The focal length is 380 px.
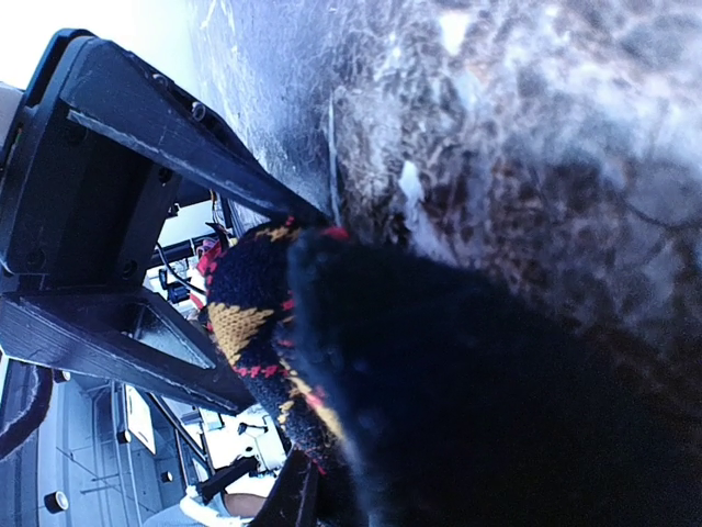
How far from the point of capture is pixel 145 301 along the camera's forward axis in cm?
12.2

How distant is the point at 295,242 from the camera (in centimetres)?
7.9

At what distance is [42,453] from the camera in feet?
7.223

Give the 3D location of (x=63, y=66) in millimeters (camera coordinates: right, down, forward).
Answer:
(-75, -53, 73)

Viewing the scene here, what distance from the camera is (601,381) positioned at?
0.030 meters

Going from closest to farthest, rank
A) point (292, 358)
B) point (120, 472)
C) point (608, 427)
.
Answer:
point (608, 427) < point (292, 358) < point (120, 472)

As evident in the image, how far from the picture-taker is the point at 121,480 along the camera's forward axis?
3.064 metres

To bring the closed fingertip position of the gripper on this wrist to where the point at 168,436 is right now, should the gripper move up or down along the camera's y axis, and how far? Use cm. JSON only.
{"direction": "down", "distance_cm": 208.1}

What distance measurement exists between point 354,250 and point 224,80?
196 mm

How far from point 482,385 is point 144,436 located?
470.4 cm

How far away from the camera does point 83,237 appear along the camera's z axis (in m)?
0.106

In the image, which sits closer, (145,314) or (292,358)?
(292,358)

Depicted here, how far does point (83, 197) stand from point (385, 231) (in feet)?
0.316

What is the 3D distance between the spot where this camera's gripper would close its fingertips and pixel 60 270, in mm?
104

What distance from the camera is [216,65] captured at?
24.0 centimetres

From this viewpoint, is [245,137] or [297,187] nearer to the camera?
[297,187]

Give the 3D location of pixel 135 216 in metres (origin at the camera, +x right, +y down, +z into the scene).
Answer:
(-0.074, -0.017, 0.121)

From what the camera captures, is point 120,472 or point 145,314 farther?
point 120,472

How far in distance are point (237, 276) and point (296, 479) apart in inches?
1.77

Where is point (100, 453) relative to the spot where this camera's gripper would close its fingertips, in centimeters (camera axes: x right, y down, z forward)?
(-247.2, 191.0, 287.9)

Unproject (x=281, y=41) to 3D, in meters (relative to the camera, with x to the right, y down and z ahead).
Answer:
(-0.017, -0.062, 0.092)

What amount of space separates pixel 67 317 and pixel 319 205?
0.077 metres

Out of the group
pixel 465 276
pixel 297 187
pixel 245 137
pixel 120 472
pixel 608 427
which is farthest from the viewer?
pixel 120 472

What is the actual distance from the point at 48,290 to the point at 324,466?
9.4 cm

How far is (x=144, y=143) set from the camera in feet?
0.249

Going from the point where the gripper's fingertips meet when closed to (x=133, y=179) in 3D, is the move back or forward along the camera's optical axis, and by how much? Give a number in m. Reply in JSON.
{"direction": "forward", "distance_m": 0.025}

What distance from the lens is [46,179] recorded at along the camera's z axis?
8.1cm
